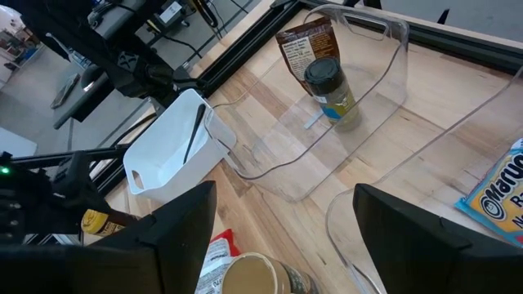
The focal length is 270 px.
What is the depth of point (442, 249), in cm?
6.1
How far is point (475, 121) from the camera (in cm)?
30.2
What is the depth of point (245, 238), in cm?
38.2
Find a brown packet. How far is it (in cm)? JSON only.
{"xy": [307, 42], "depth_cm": 36.3}
